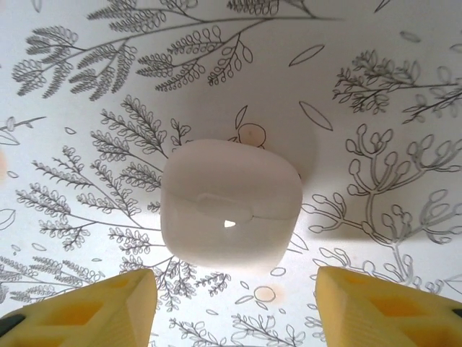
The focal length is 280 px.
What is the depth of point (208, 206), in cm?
8.9
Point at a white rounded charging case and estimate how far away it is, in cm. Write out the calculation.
Pixel: (232, 196)
Opposite edges: (161, 191), (295, 222)
Size in pixels = √((295 - 161)² + (222 - 191)²) = 138 px
True size ≈ 4.6 cm
Depth = focal length × true size / size in pixels = 280 × 4.6 / 138 = 9.3 cm
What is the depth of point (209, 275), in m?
0.122
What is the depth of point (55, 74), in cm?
9.9
